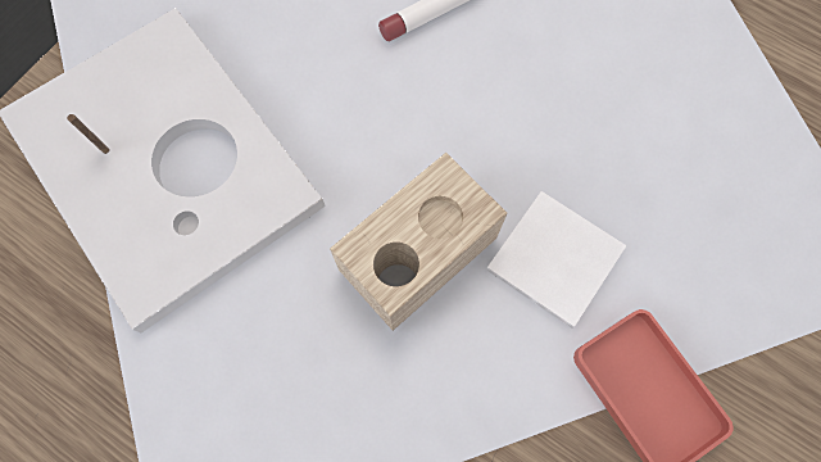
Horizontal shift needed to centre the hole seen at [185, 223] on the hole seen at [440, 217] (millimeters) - 135 millimetres
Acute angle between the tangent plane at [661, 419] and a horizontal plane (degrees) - 0°
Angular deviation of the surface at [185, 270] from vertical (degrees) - 90°
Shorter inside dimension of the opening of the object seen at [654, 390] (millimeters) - 42 millimetres
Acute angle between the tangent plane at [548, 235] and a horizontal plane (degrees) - 0°
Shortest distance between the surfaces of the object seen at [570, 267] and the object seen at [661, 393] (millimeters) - 10 millimetres
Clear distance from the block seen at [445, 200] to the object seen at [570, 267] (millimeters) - 5 millimetres
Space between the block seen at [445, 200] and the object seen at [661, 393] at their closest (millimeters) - 71 millimetres
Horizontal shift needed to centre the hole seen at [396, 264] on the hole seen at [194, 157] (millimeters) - 132 millimetres
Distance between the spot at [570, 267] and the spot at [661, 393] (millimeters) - 77 millimetres
